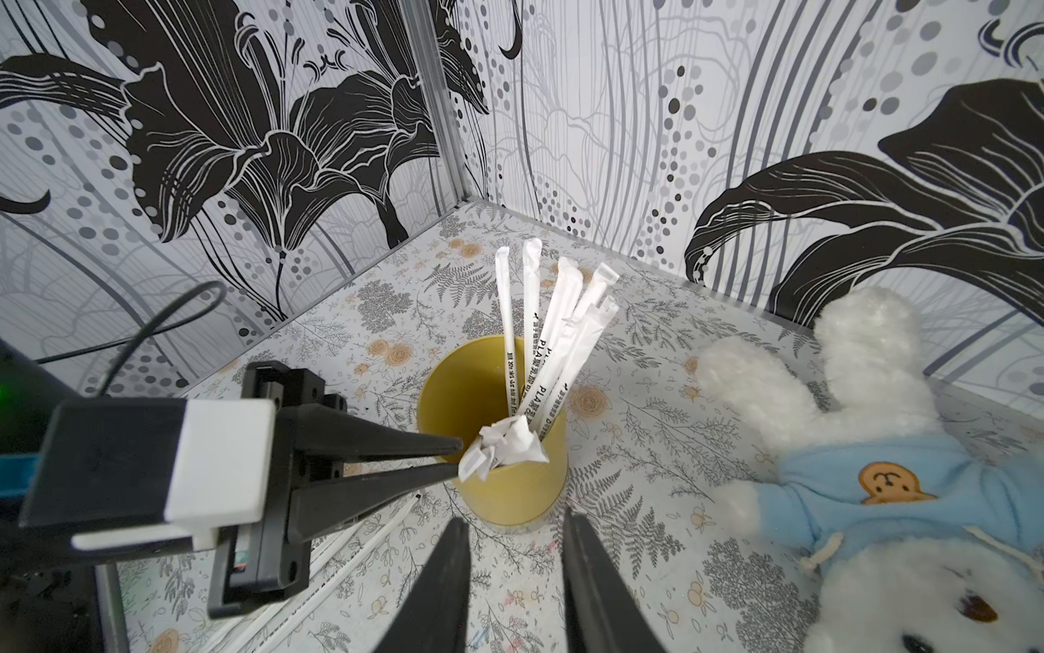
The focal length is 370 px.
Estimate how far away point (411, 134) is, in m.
0.727
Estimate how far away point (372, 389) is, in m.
0.501
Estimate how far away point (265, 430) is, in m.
0.108
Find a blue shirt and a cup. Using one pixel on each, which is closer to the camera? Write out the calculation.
Blue shirt: at (897, 488), depth ≈ 25.5 cm
Cup: at (462, 402), depth ≈ 33.3 cm
Compare the depths: 25.5 < 33.3
Closer: blue shirt
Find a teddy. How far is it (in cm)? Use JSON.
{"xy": [919, 524], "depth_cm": 23.8}
